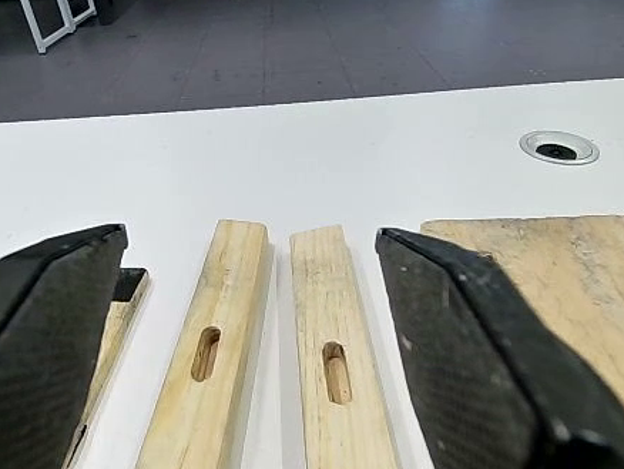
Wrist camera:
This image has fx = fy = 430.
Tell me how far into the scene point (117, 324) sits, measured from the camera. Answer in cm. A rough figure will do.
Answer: The distance between the lens and point (117, 324) is 25 cm.
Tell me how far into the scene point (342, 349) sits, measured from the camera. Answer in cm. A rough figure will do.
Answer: The distance between the lens and point (342, 349) is 22 cm.
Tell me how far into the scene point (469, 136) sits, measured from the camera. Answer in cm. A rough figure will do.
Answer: The distance between the lens and point (469, 136) is 43 cm.
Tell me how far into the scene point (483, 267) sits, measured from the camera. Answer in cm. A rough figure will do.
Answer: The distance between the lens and point (483, 267) is 7 cm.
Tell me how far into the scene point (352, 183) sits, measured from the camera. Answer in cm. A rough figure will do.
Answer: The distance between the lens and point (352, 183) is 37 cm.
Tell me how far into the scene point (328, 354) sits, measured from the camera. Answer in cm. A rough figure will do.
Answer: The distance between the lens and point (328, 354) is 23 cm.
